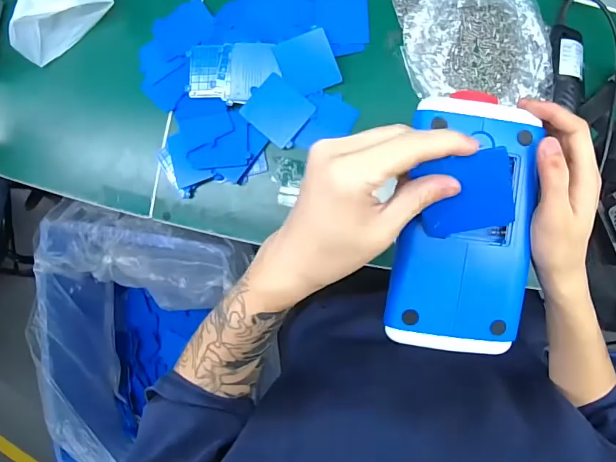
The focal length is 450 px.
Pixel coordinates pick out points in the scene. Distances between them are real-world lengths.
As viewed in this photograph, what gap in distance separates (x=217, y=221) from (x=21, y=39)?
39.8 centimetres

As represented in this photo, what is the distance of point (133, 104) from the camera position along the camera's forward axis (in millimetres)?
515

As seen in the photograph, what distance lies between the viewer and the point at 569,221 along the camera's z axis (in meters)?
0.263

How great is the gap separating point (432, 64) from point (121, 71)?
38.5cm

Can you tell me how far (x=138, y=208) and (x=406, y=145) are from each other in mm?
392

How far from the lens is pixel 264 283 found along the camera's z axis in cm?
27.5

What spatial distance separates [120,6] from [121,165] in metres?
0.223

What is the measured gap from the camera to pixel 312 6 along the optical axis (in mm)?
467

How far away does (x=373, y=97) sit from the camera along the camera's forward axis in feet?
1.504

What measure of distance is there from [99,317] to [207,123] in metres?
0.615

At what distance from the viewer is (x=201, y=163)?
0.491 metres

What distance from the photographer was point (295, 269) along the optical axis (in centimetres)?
25.6

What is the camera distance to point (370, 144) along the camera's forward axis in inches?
8.92

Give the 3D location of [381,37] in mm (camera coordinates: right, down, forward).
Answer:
(78, -214, 459)

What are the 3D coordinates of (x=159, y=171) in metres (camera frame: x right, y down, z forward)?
(-0.177, -0.065, 0.510)

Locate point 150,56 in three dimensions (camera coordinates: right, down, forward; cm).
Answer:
(-20.2, -20.7, 50.4)

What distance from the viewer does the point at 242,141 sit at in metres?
0.481
